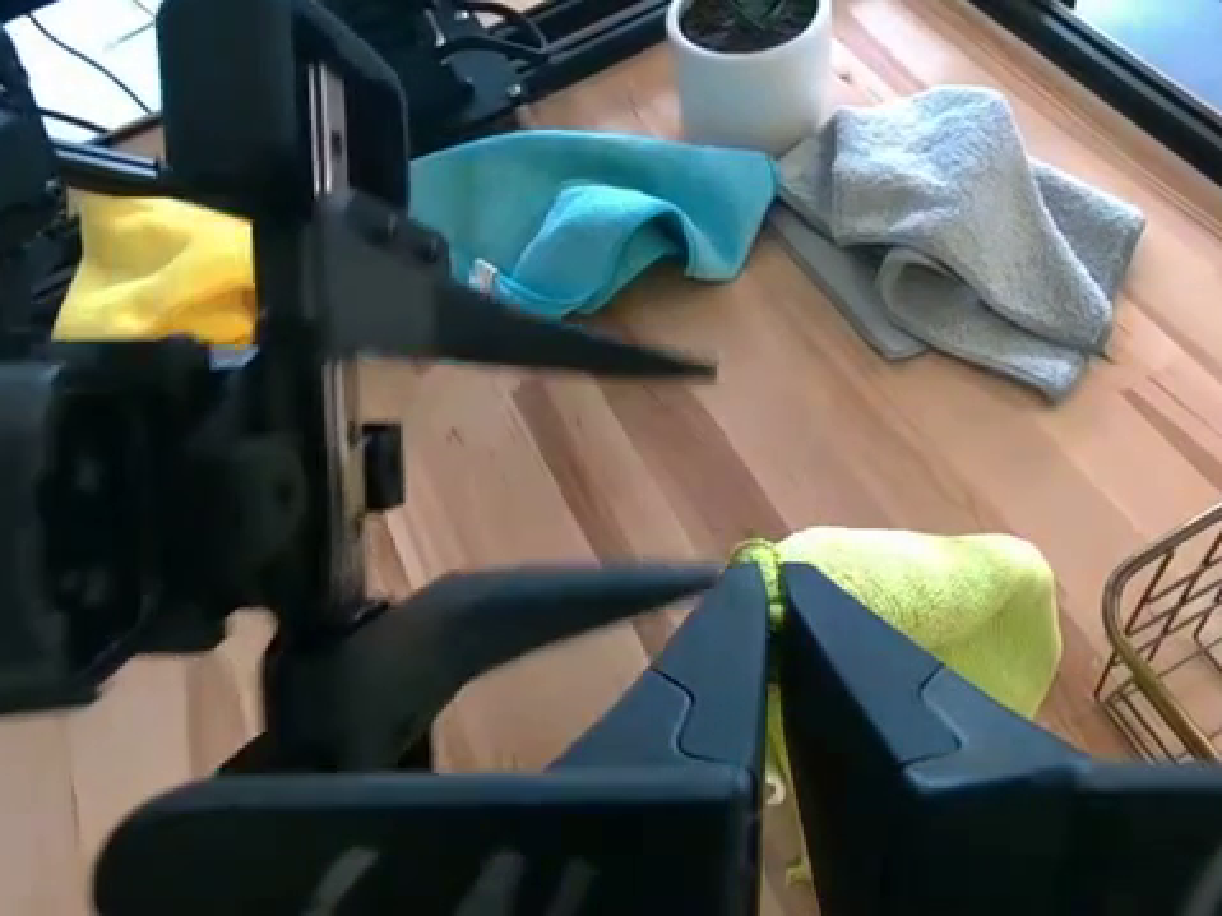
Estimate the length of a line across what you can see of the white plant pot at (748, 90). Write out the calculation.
Actual size ≈ 9.5 cm
Opposite edges: (674, 76), (830, 76)
Size in the image = 830 − 674 = 156 px
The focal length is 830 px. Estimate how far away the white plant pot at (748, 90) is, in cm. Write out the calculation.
Depth = focal length × actual size ÷ size in the image = 830 × 9.5 ÷ 156 = 50.5 cm
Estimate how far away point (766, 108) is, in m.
0.498
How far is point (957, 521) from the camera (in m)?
0.393
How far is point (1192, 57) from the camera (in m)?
1.846
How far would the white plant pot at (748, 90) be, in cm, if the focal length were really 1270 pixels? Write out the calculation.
Depth = focal length × actual size ÷ size in the image = 1270 × 9.5 ÷ 156 = 77.3 cm
